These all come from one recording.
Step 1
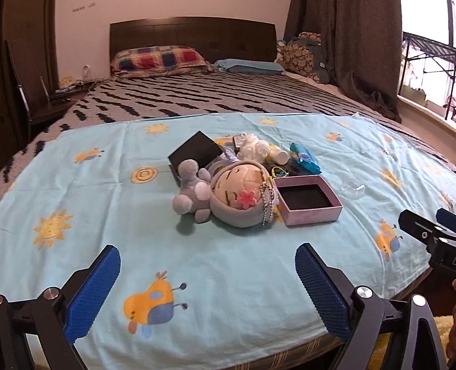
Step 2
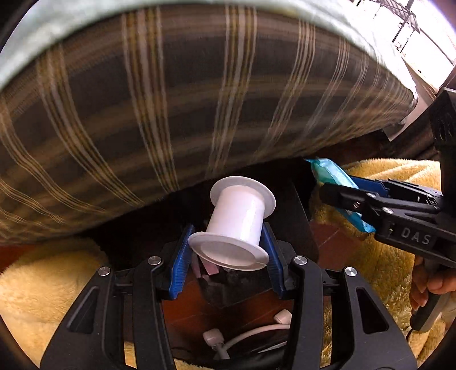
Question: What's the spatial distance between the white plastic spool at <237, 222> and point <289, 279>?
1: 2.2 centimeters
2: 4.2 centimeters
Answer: 2

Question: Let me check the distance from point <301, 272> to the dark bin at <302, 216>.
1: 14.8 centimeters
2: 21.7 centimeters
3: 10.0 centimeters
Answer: 2

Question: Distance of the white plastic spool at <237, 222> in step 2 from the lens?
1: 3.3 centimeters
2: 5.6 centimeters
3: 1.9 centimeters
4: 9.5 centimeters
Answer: 4

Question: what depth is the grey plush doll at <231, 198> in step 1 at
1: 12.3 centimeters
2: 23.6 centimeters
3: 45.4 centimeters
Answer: 2

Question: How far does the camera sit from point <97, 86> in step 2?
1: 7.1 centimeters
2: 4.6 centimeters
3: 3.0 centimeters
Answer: 2

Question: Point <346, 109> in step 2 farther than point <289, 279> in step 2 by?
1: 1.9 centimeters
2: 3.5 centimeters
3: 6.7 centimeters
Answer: 3

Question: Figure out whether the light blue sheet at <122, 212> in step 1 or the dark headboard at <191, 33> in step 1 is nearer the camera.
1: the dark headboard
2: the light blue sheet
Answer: 2

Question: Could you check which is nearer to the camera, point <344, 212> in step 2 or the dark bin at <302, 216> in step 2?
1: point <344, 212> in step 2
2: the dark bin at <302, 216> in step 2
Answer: 1

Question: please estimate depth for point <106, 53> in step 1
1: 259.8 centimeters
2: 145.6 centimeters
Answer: 2

